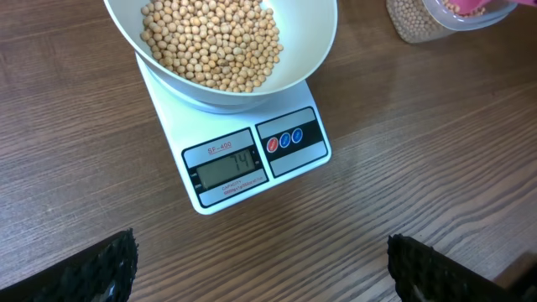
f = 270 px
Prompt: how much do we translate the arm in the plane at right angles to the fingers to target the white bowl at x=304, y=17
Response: 3.2cm right and 7.3cm up

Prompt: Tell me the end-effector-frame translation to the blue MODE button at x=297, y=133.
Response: 2.9cm right, 3.4cm down and 18.6cm forward

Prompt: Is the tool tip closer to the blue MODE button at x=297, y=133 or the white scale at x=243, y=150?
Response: the white scale

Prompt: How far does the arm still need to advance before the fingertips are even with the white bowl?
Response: ~19.9cm

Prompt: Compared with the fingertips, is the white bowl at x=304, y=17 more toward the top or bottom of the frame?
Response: top

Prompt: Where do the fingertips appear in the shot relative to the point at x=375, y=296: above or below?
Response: above

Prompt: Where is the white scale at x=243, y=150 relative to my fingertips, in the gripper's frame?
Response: 2.3cm left, 4.0cm down and 16.0cm forward

